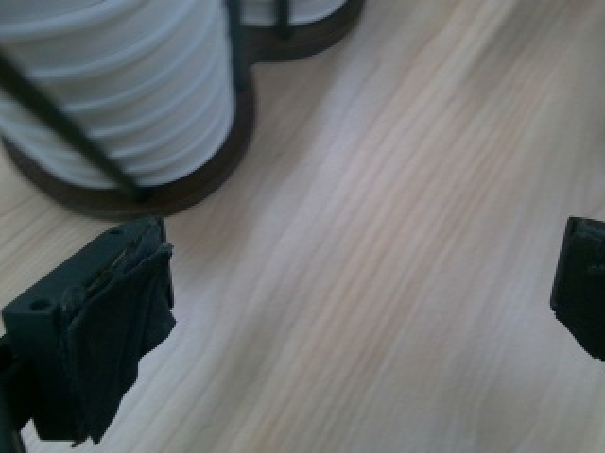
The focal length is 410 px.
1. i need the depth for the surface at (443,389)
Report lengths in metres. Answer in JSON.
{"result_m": 0.163}
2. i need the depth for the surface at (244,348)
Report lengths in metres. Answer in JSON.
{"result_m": 0.162}
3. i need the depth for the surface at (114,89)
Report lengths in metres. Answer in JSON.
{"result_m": 0.109}
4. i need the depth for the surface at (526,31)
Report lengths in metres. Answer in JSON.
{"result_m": 0.225}
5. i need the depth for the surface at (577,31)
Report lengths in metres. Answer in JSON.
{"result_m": 0.229}
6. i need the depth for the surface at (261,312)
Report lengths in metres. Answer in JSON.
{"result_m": 0.167}
